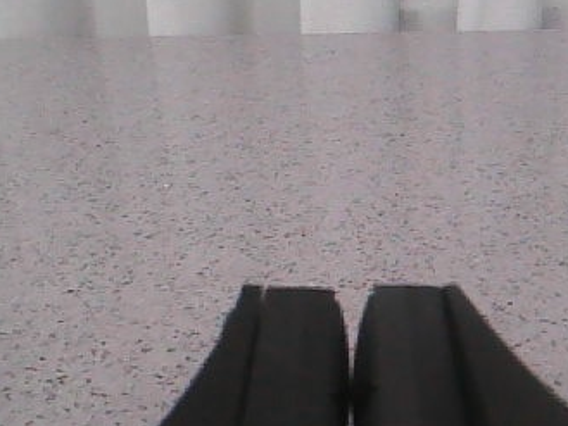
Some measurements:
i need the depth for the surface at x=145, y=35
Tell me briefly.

Depth: 74.5 cm.

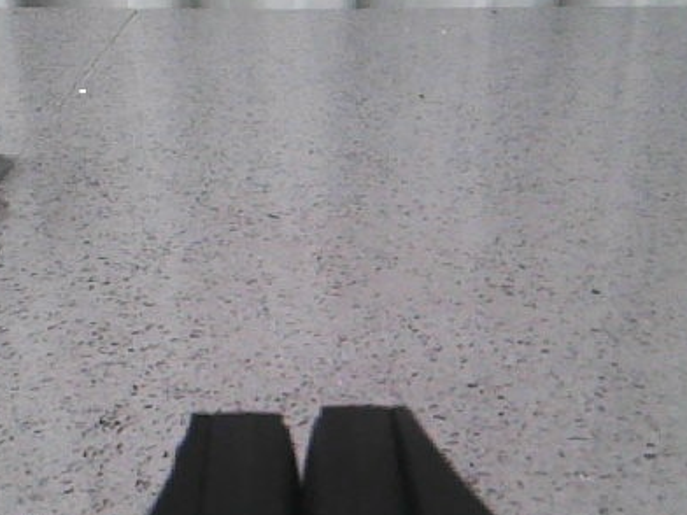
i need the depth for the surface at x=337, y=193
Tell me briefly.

Depth: 37.5 cm.

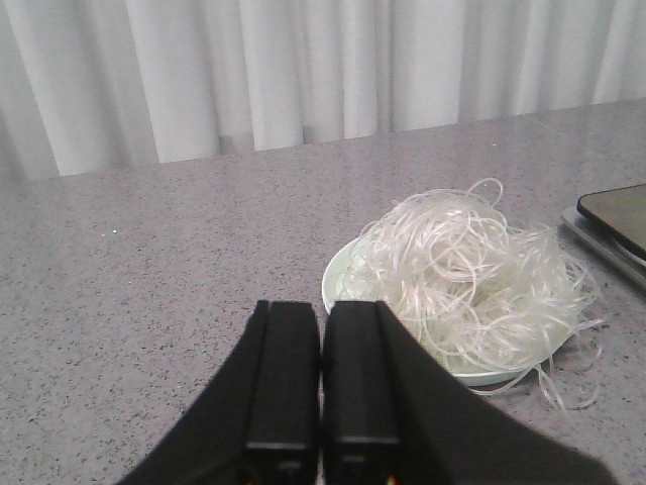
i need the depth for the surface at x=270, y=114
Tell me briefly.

Depth: 68.1 cm.

